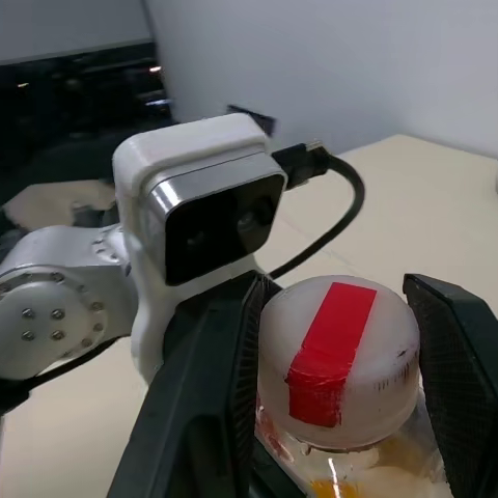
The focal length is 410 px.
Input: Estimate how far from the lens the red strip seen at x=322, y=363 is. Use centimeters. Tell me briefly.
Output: In this image, the depth of the red strip seen at x=322, y=363 is roughly 8.1 centimeters.
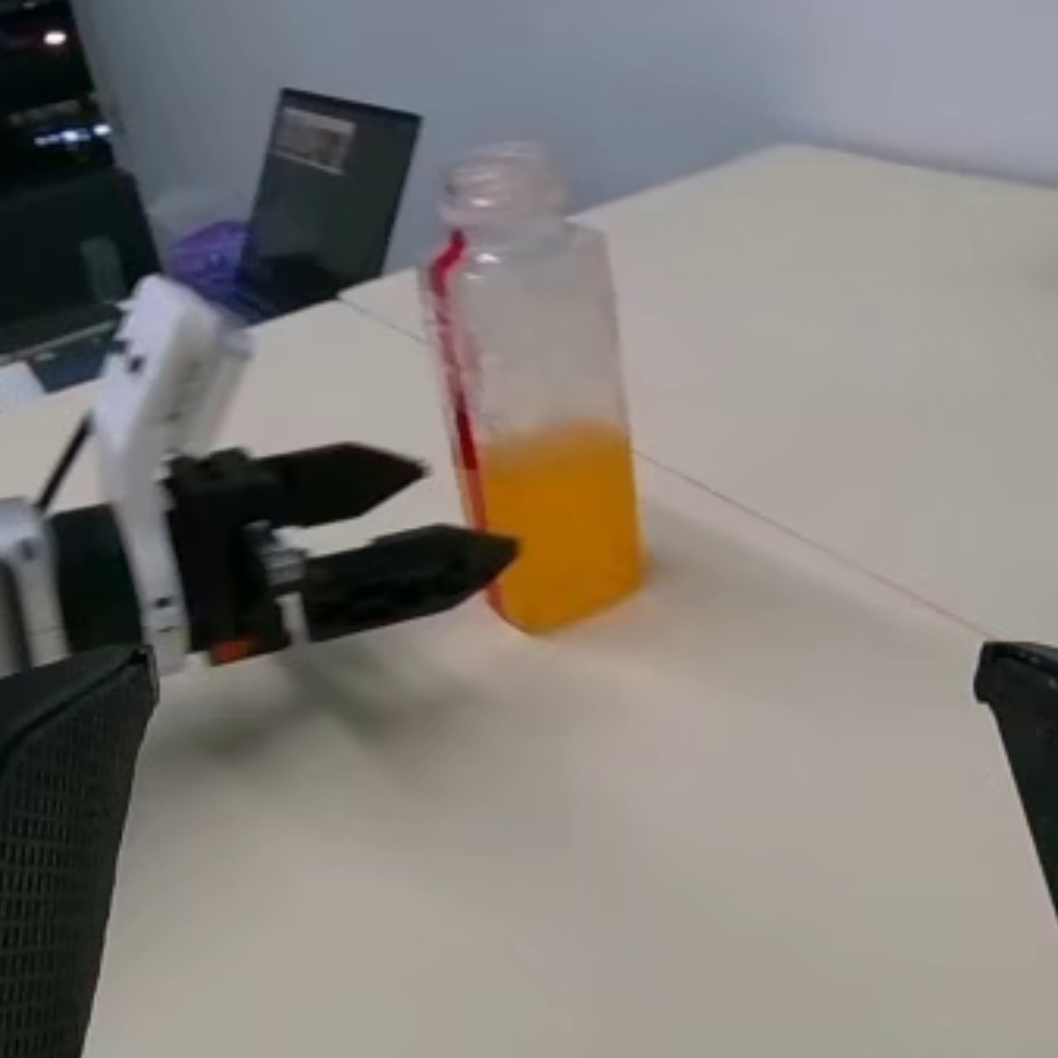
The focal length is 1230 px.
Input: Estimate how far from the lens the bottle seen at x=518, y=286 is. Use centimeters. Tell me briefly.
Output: In this image, the depth of the bottle seen at x=518, y=286 is roughly 36.7 centimeters.
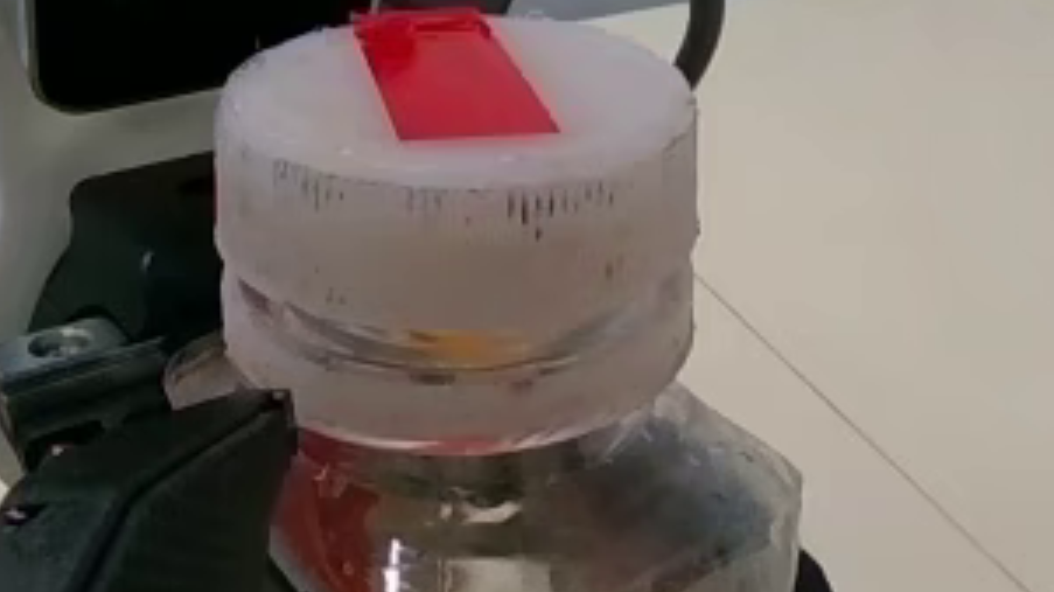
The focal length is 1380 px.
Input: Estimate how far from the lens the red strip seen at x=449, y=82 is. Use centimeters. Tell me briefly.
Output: In this image, the depth of the red strip seen at x=449, y=82 is roughly 12.3 centimeters.
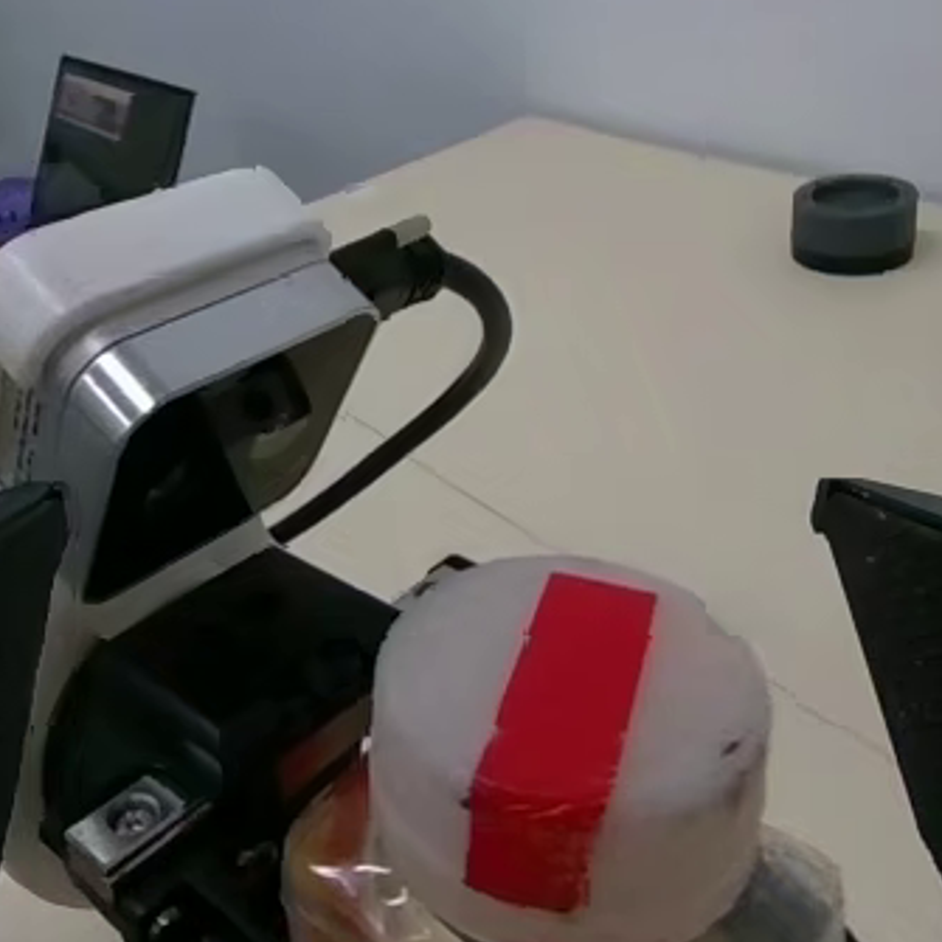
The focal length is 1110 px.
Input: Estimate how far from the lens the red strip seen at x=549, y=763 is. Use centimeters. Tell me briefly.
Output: In this image, the depth of the red strip seen at x=549, y=763 is roughly 9.2 centimeters.
